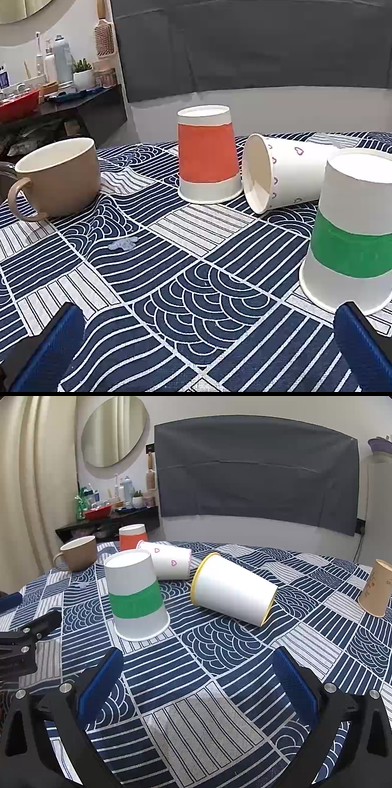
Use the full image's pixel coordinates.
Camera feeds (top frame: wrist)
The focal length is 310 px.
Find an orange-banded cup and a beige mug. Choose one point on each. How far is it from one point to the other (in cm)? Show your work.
Orange-banded cup: pixel (208, 155), depth ≈ 30.0 cm
Beige mug: pixel (57, 178), depth ≈ 28.9 cm
Difference in the image plane ≈ 15.6 cm
Depth difference = 30.0 − 28.9 = 1.1 cm
Straight-line distance = √(difference in the image plane² + depth difference²) = √(15.6² + 1.1²) = 15.6 cm
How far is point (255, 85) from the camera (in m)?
0.926
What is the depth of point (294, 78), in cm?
90.4
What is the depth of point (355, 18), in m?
0.772
